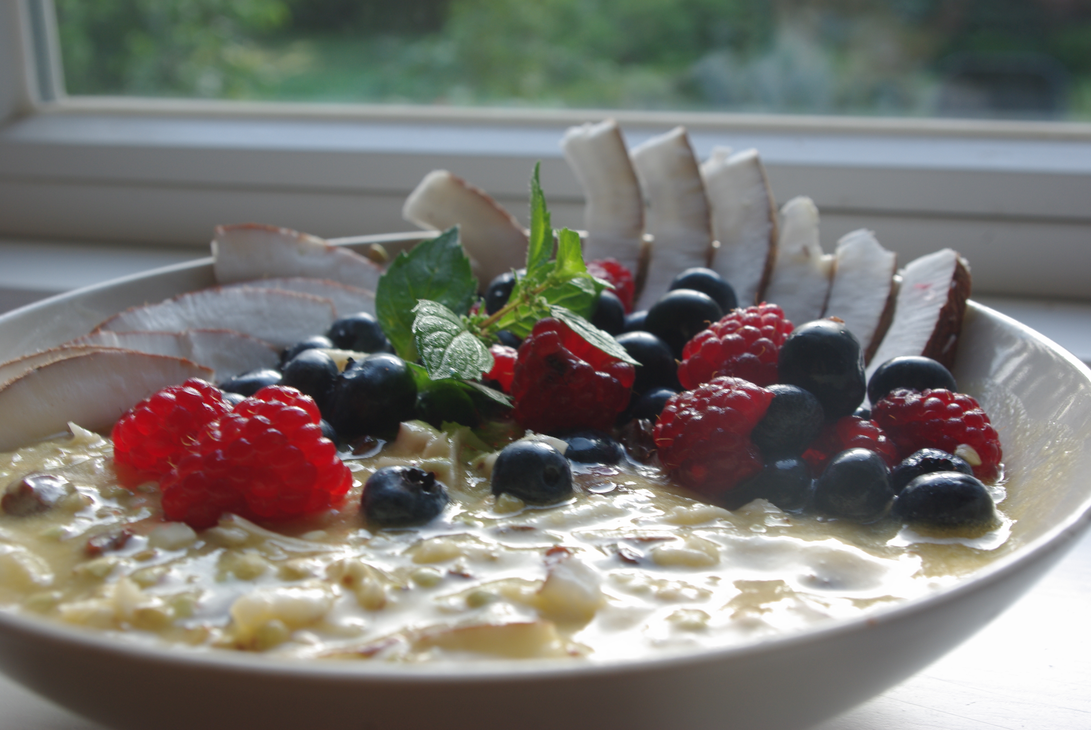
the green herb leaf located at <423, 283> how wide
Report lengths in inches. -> 0.6 inches wide.
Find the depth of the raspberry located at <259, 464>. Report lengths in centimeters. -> Estimated at 20.2 centimeters.
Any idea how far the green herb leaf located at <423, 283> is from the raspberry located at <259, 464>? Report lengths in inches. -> About 2.5 inches.
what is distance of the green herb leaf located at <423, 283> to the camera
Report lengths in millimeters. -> Somewhere near 255 millimeters.
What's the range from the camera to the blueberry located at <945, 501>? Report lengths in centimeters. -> Close to 20.5 centimeters.
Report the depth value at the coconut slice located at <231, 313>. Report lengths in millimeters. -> It's 273 millimeters away.
